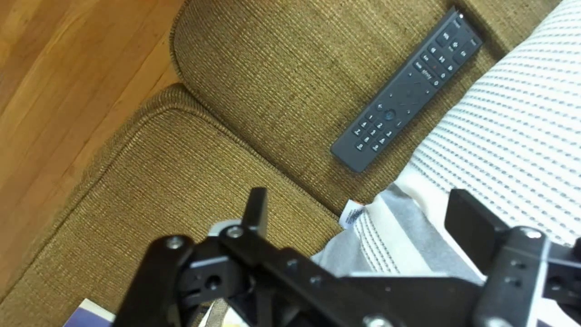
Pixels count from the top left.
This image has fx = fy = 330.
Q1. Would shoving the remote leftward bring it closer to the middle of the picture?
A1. Yes.

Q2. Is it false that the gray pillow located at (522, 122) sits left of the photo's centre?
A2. Yes.

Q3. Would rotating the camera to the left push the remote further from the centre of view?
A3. Yes.

